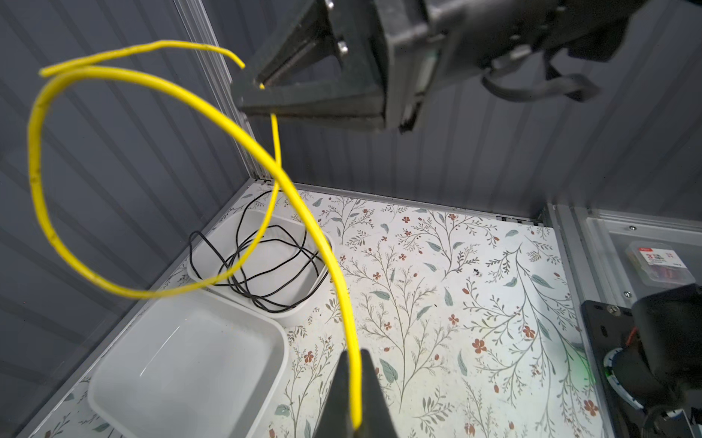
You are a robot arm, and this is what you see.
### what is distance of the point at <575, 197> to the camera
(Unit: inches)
20

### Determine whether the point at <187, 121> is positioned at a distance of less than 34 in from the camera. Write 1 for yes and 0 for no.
1

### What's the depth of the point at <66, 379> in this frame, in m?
0.41

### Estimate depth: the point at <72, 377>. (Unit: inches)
16

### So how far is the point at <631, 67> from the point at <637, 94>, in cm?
4

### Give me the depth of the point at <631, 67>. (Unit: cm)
35

